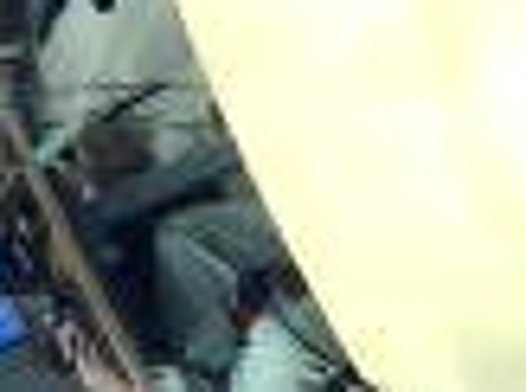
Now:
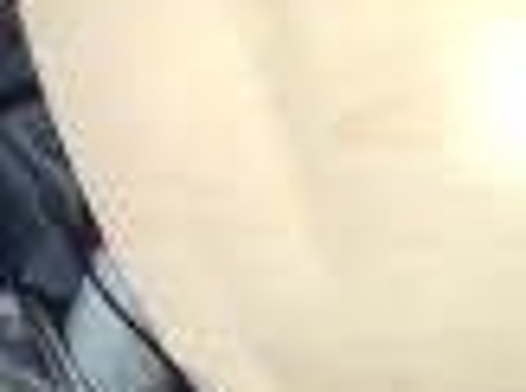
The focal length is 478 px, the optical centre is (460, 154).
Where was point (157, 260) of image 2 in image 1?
[367, 311]
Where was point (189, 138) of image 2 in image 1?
[397, 241]
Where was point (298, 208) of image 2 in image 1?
[462, 270]
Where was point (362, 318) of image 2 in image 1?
[499, 323]
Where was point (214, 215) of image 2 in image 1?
[412, 279]
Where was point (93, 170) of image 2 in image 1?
[320, 262]
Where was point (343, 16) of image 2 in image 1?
[478, 185]
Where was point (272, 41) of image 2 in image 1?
[445, 195]
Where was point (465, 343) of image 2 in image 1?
out of view
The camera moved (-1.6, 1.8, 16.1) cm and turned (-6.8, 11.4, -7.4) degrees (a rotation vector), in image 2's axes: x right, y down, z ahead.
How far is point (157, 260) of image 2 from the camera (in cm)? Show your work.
Match in image 1: (367, 311)
Lens distortion: too large to triangulate
Estimated depth ~ 21.0 cm
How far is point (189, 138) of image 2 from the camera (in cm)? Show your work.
Match in image 1: (397, 241)
Lens distortion: too large to triangulate
Estimated depth ~ 16.2 cm
